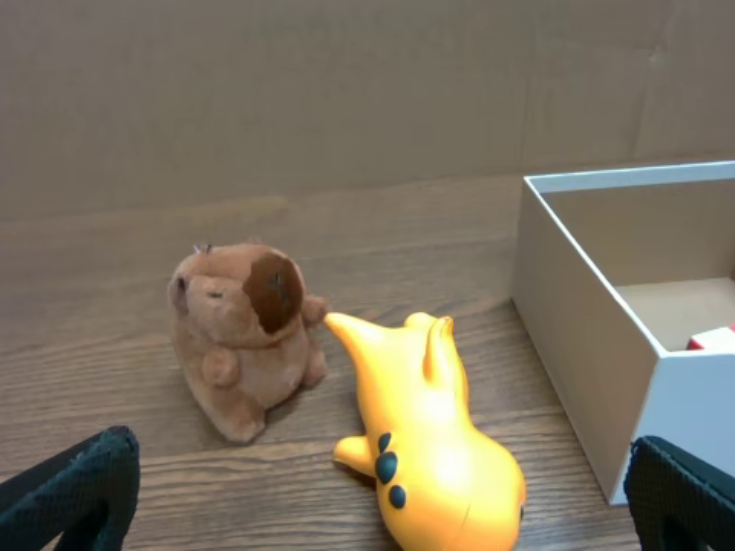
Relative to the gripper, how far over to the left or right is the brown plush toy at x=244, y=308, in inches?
left: 2.9 inches
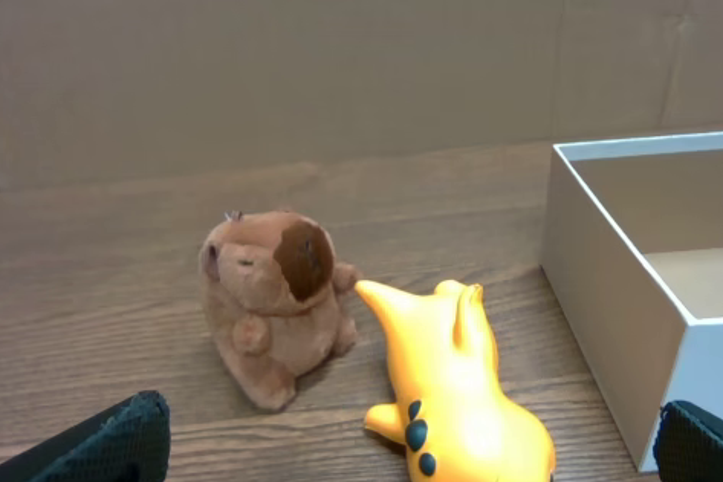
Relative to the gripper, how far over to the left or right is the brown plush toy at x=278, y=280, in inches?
left: 2.8 inches
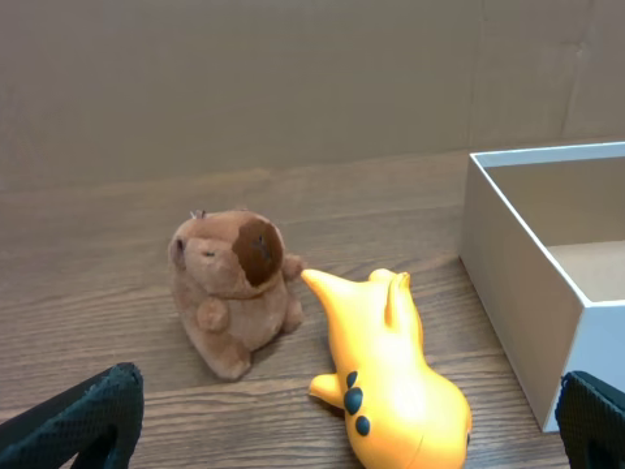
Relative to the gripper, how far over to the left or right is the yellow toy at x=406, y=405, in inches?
right: 1.0 inches
